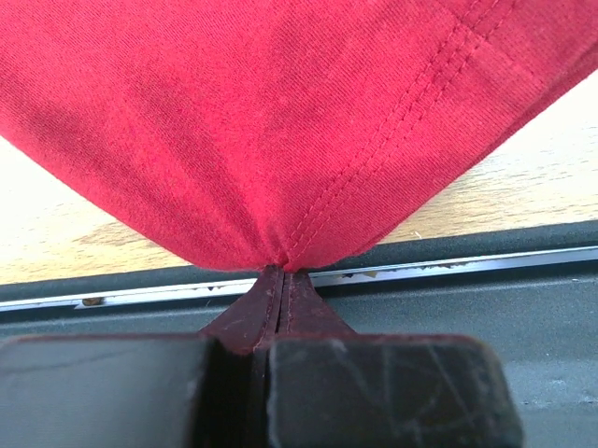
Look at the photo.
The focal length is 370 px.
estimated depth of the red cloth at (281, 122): 105 millimetres
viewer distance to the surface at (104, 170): 116 millimetres
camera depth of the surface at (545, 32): 85 millimetres
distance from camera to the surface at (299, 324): 84 millimetres
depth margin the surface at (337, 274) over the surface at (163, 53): 40 millimetres
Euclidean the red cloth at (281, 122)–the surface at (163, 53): 37 millimetres
